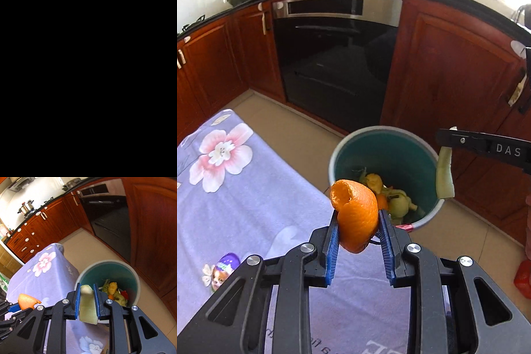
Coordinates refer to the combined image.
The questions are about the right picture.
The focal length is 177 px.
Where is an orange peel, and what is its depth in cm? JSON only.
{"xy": [355, 212], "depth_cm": 9.7}
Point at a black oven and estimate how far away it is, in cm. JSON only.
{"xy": [335, 59], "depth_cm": 54.1}
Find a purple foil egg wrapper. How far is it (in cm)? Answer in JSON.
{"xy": [226, 265], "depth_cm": 14.9}
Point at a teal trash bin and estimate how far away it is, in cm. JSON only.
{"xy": [346, 154], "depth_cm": 37.8}
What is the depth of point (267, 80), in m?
0.871
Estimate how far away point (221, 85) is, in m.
0.839
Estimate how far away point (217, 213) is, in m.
0.198
